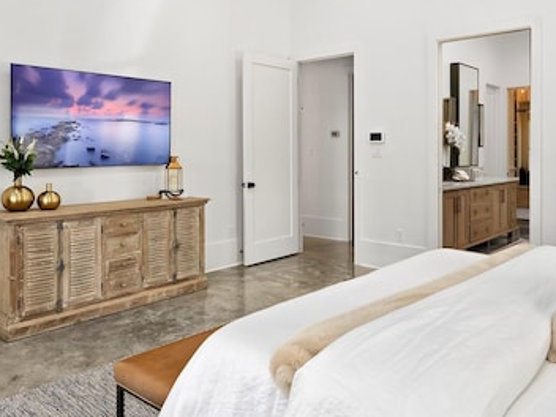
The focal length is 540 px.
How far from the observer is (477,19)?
4.75 metres

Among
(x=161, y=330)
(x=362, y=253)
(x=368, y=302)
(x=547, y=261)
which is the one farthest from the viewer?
(x=362, y=253)

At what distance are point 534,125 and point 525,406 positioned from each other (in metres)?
3.75

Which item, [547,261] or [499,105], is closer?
[547,261]

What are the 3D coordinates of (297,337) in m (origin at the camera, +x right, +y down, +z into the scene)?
(0.06, 0.35, 1.48)

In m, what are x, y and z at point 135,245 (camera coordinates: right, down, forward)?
(-1.13, 0.30, 4.34)

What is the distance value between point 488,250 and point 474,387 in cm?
557

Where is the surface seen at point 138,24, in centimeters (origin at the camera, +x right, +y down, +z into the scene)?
(-123, -163, 490)

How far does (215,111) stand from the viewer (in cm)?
561

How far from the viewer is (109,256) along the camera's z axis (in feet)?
13.7

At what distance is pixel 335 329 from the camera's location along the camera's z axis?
60.2 inches

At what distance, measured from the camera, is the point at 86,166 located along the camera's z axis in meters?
4.53

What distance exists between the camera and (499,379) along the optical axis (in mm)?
1217

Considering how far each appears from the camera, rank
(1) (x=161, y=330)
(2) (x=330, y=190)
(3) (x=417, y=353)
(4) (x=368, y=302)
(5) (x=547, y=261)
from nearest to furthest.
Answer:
(3) (x=417, y=353), (4) (x=368, y=302), (5) (x=547, y=261), (1) (x=161, y=330), (2) (x=330, y=190)

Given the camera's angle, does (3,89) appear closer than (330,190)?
Yes

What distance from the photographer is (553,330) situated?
153 centimetres

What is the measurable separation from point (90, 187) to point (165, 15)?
1770 mm

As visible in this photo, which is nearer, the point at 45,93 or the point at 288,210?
the point at 45,93

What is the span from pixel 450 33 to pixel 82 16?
10.5 ft

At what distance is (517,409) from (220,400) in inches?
30.6

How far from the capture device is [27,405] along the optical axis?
8.72ft

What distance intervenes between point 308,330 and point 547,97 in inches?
148

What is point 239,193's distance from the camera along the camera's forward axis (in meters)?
5.87
